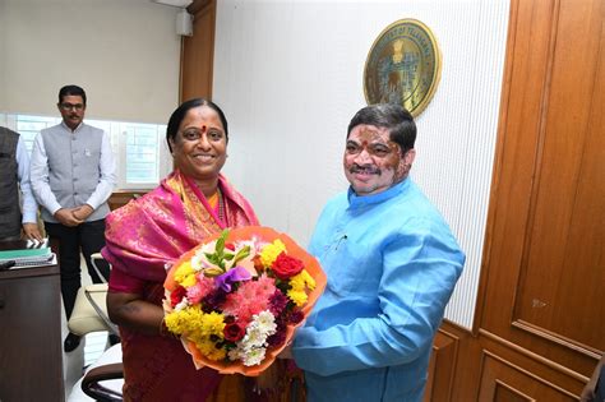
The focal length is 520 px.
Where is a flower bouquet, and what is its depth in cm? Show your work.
Location: (240, 297)
Edge pixels: (180, 338), (308, 254)
Span in the image = √((308 − 180)² + (338 − 254)²) = 153 px
Real span ≈ 36.7 cm
Depth = focal length × real span ÷ span in the image = 520 × 36.7 ÷ 153 = 124.7 cm
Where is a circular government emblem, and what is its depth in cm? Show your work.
Location: (403, 67)
Edge pixels: (393, 102), (415, 19)
Span in the image = √((415 − 393)² + (102 − 19)²) = 86 px
Real span ≈ 38.9 cm
Depth = focal length × real span ÷ span in the image = 520 × 38.9 ÷ 86 = 235.2 cm
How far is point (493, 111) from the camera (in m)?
2.00
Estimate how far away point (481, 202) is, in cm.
204.3
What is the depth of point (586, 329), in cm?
171.3
